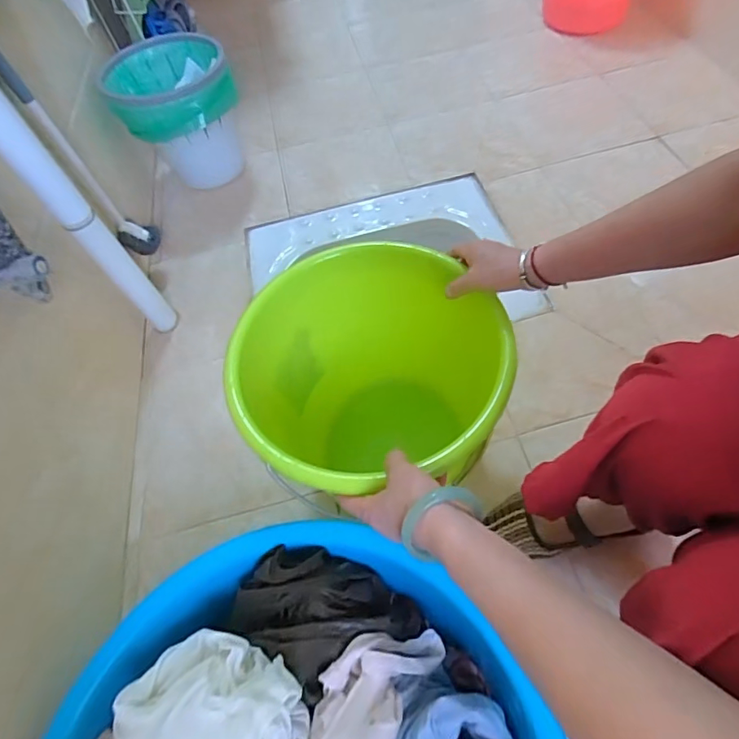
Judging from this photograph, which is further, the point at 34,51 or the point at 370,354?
the point at 34,51

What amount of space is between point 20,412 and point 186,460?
0.911 feet

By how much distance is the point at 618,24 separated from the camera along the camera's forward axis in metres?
1.238

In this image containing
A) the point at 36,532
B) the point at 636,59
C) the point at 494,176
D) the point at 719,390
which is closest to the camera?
the point at 719,390

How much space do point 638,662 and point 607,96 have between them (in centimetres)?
133.5

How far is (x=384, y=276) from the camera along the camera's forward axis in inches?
25.19

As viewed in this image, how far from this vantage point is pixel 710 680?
25.7 cm

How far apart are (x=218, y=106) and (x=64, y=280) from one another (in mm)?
473

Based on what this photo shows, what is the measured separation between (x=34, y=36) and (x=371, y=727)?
113.3 centimetres

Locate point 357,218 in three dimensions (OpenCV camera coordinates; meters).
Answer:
(-0.026, -0.346, 1.060)

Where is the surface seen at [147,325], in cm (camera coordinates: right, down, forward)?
(-42.2, -9.2, 95.0)

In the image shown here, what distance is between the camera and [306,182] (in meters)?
1.146

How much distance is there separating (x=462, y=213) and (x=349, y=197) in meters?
0.292

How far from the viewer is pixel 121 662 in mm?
570

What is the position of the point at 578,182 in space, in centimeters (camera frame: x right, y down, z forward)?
(47.7, -42.9, 102.5)

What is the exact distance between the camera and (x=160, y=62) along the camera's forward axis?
102.2 centimetres

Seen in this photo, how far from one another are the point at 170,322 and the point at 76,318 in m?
0.197

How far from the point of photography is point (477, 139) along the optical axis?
112.9cm

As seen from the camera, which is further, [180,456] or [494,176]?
[494,176]

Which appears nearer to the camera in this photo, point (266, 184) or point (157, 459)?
point (157, 459)

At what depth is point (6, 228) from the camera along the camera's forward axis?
0.579 meters

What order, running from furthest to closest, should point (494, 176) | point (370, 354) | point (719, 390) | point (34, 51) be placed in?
point (494, 176) > point (34, 51) > point (370, 354) > point (719, 390)

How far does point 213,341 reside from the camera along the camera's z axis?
956mm
